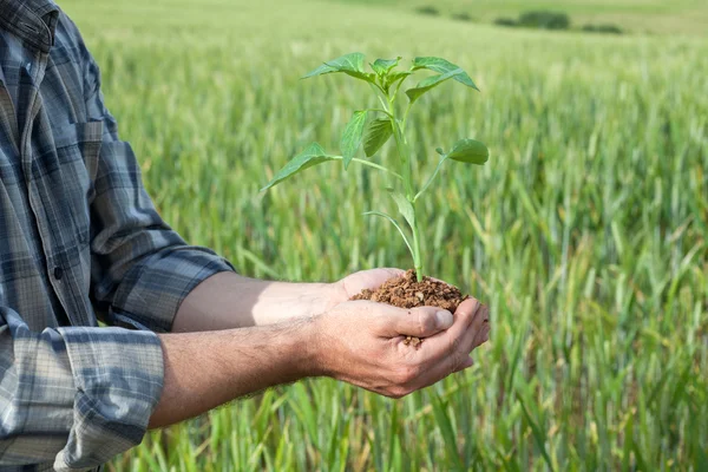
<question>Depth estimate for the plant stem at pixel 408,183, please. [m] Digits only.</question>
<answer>1.32</answer>
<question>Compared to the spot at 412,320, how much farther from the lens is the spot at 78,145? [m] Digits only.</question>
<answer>0.20</answer>
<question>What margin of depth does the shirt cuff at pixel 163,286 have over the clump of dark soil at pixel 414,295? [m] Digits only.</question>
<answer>0.21</answer>
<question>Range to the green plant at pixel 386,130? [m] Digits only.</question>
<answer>1.35</answer>
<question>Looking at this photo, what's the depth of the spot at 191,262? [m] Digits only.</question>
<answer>1.55</answer>
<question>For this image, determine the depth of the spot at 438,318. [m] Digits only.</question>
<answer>1.27</answer>
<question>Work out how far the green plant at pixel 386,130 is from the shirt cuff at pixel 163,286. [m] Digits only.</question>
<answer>0.34</answer>
